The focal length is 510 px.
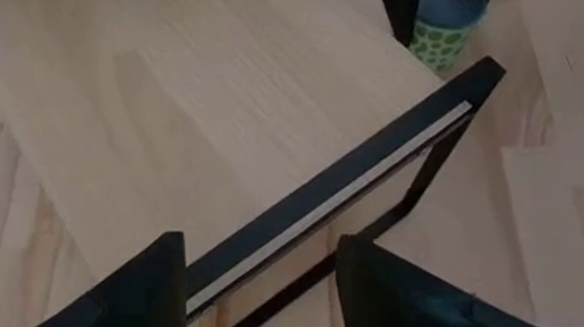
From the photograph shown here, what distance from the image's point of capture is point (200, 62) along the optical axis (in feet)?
0.91

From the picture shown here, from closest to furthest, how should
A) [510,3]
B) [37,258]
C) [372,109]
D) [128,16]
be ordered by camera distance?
[372,109], [128,16], [37,258], [510,3]

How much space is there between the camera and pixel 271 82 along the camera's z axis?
272 mm

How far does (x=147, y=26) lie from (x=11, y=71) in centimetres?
8.1

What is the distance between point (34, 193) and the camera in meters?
0.39

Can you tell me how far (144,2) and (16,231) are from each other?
0.21m

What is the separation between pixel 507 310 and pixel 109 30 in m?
0.32

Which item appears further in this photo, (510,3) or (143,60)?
(510,3)

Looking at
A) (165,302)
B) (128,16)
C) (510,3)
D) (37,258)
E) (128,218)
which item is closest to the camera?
(165,302)

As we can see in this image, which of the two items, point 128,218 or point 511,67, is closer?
point 128,218

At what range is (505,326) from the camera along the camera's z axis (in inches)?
2.79

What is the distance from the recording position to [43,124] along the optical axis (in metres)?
0.26

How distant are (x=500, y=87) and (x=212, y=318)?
0.30 meters

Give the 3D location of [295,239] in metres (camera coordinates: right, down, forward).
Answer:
(0.001, 0.032, 0.217)

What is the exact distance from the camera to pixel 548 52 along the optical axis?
1.541 feet

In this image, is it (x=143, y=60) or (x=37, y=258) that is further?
(x=37, y=258)

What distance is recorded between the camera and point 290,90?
0.886 feet

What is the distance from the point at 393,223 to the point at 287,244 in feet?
0.65

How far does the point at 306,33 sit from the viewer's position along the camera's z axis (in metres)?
0.29

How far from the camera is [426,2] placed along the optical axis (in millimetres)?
426

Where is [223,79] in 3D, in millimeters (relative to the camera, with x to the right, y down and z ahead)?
(-37, -45, 272)

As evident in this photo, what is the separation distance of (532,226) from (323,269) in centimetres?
15.7

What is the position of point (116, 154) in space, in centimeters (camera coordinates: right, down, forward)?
(-8.9, -0.5, 25.0)
